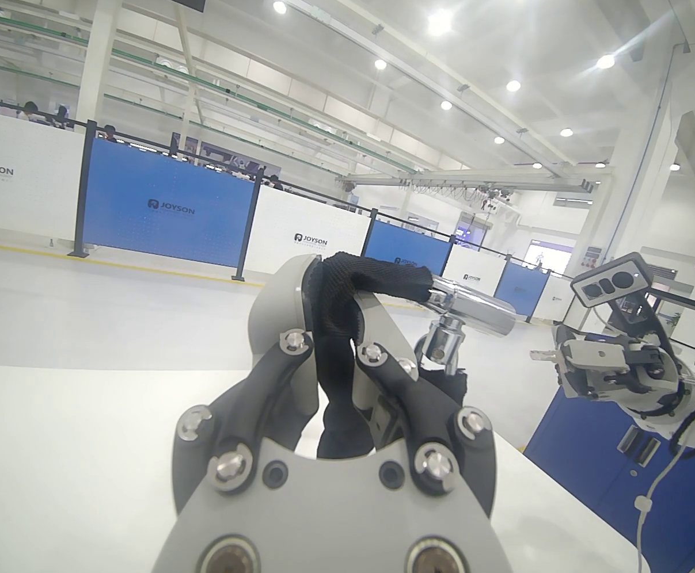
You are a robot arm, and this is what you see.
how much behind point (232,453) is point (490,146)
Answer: Roughly 591.4 cm
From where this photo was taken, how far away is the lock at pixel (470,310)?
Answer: Roughly 13.4 cm
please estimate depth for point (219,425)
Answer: Roughly 7.1 cm
